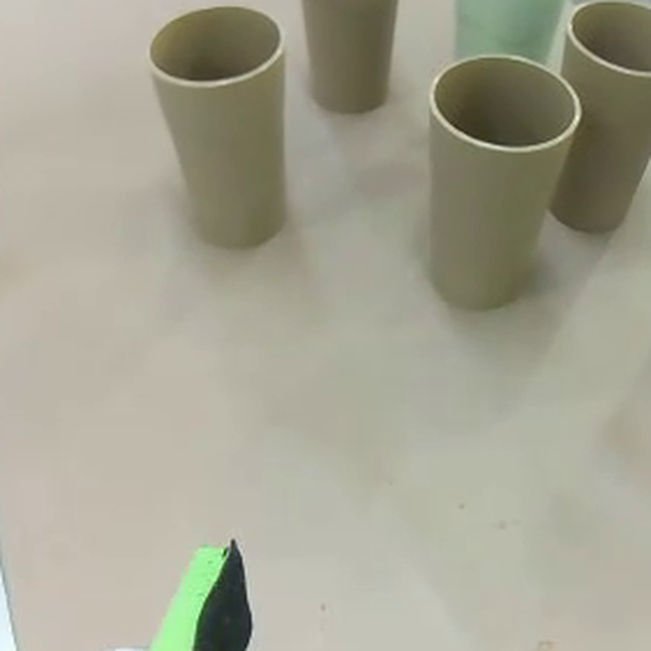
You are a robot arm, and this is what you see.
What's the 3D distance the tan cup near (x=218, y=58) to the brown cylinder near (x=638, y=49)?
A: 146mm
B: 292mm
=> B
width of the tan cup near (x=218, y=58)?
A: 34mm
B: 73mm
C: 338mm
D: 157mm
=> B
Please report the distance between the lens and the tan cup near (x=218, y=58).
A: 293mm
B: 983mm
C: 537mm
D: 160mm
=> C
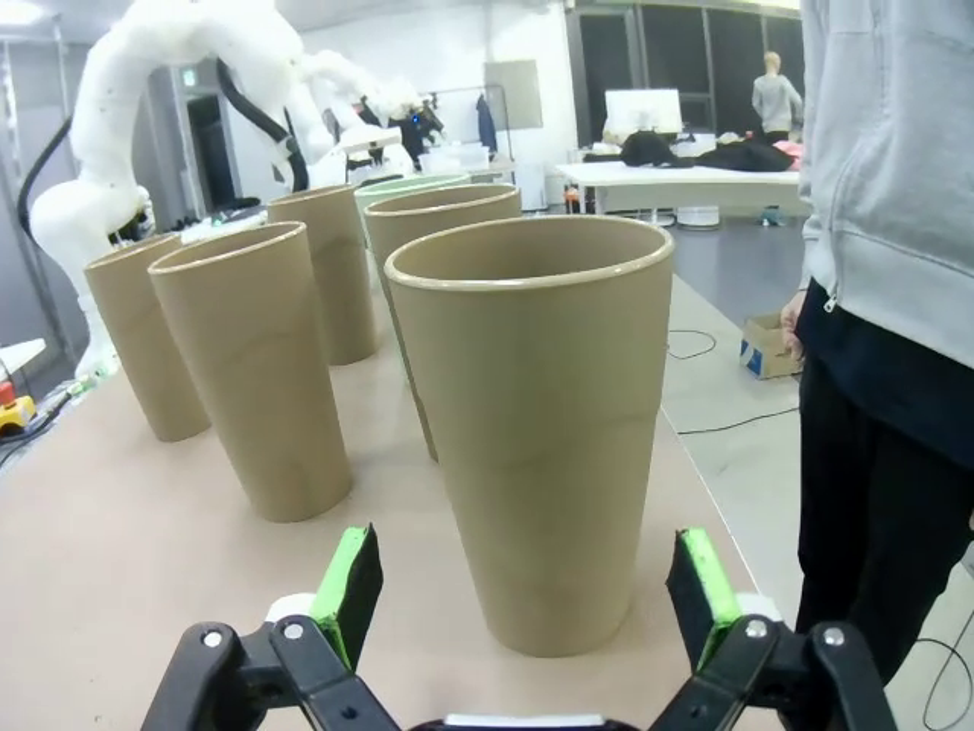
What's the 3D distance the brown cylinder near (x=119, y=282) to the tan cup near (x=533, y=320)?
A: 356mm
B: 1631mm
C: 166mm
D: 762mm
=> A
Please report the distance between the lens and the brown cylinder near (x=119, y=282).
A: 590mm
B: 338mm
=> B
